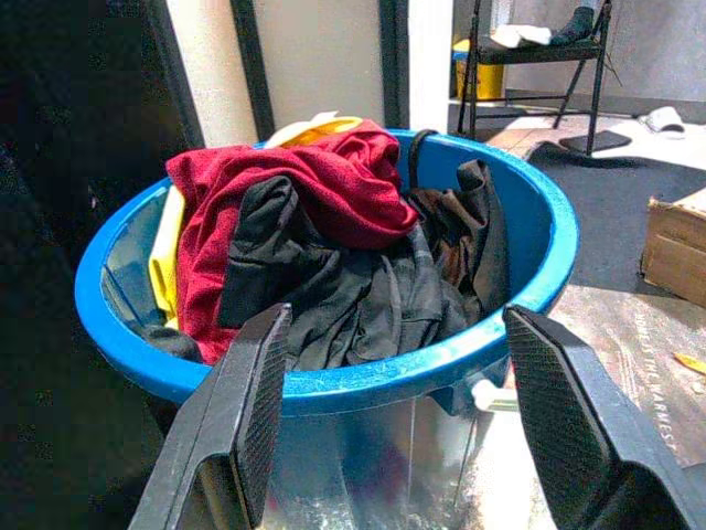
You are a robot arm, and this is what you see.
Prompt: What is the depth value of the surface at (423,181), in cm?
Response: 40.8 cm

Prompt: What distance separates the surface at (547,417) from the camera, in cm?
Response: 8.7 cm

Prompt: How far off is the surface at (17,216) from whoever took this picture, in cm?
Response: 31.4 cm

